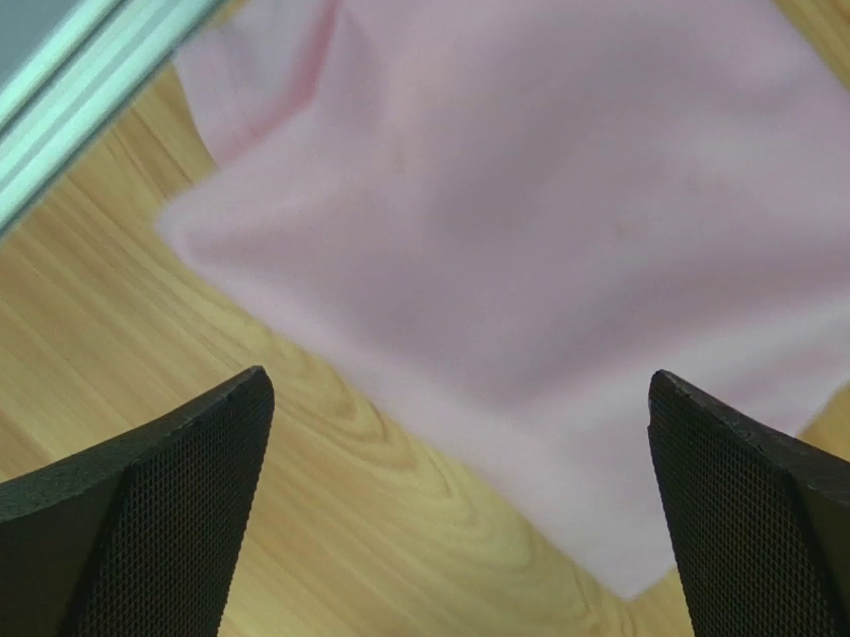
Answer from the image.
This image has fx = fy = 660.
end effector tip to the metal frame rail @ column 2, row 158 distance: 0.209 metres.
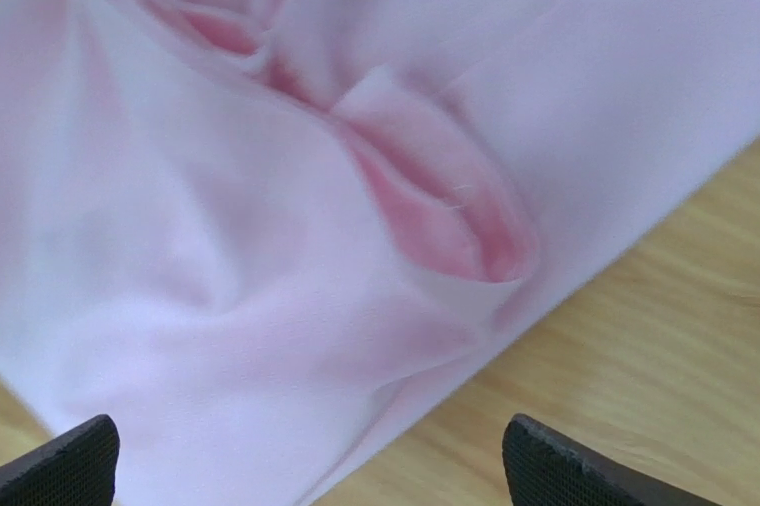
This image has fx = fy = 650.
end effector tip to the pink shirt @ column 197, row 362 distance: 0.108 metres.
